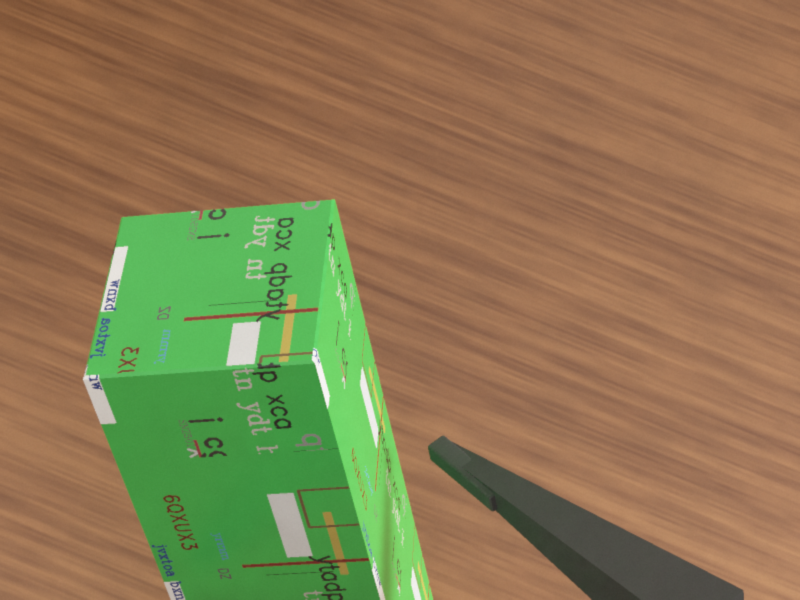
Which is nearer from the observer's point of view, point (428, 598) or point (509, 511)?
point (509, 511)

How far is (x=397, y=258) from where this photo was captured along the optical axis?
0.856 meters

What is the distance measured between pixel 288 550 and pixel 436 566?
0.729 feet

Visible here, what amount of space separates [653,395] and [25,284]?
0.277 meters

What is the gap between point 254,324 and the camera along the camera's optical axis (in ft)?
1.836

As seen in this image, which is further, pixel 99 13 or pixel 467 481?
pixel 99 13

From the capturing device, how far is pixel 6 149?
0.858 m

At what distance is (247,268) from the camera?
57.7cm

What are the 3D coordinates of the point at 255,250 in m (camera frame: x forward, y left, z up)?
(0.582, 0.043, 0.015)

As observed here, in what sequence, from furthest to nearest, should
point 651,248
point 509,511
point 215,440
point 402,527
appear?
point 651,248 > point 402,527 > point 509,511 > point 215,440

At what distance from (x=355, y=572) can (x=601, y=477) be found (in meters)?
0.245

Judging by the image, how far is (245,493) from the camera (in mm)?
588

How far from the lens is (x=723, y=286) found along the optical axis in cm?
86.2

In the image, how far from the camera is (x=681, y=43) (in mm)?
893

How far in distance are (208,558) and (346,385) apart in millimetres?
74

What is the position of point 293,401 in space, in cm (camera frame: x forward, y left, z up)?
(55.7, 3.1, -2.9)

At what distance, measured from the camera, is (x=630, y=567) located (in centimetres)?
58.9

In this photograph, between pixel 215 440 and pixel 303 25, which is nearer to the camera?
pixel 215 440

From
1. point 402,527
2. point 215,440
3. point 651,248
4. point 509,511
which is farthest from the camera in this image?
point 651,248

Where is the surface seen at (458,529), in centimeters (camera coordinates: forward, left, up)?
(82.5, -2.5, -9.7)

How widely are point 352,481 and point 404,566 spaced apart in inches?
3.71

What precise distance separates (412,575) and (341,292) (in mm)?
140

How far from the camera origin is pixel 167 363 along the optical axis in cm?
55.4
